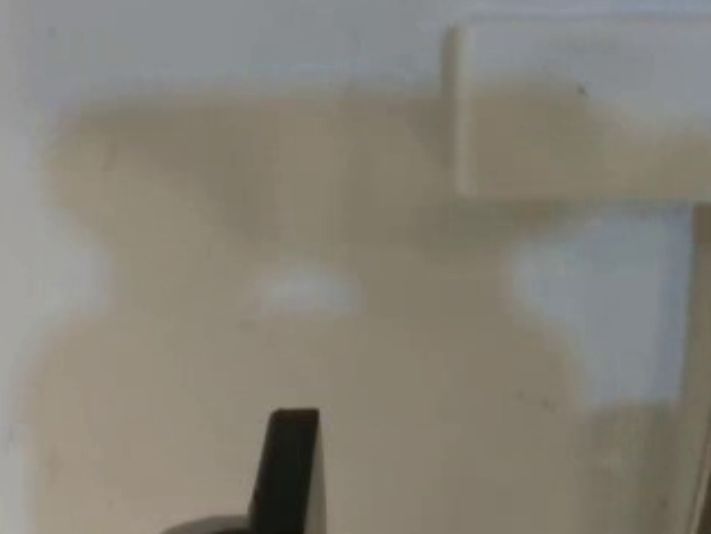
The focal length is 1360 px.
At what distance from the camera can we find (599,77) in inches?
9.49

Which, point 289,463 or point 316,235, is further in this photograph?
point 316,235

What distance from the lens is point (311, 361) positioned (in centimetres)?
26.0

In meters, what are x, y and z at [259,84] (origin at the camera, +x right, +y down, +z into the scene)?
(-0.018, -0.034, 0.254)

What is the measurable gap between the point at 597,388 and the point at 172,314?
0.269 ft

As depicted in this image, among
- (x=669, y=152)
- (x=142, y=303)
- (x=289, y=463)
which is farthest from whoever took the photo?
(x=142, y=303)

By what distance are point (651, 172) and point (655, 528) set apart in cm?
6.6

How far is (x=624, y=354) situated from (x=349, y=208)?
5.7 cm

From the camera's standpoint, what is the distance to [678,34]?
0.237 metres

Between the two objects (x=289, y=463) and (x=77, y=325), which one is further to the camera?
(x=77, y=325)

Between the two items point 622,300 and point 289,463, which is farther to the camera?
point 622,300

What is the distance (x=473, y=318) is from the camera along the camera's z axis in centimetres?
25.3

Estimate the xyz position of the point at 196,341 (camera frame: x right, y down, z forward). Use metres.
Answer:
(-0.031, 0.014, 0.264)

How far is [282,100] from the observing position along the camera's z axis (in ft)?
0.833

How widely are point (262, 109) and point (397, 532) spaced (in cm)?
8.5

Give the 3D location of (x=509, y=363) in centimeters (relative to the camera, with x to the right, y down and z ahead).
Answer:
(2.9, 1.8, 25.4)

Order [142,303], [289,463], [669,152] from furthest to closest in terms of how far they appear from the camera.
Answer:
[142,303] > [669,152] > [289,463]

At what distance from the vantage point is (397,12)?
0.813ft

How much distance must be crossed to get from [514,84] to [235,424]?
84mm

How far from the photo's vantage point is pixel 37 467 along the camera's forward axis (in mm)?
273

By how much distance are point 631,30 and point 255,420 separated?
10.2 centimetres

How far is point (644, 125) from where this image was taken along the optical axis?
240 millimetres

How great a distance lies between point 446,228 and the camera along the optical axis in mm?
252
